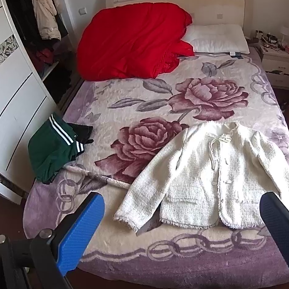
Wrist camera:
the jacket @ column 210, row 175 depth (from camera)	72.2 cm
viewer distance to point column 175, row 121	95.5 cm
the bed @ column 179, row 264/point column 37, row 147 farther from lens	point column 37, row 147
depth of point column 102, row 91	122.6 cm
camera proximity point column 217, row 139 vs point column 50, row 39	point column 217, row 139
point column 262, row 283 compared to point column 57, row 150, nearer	point column 262, row 283
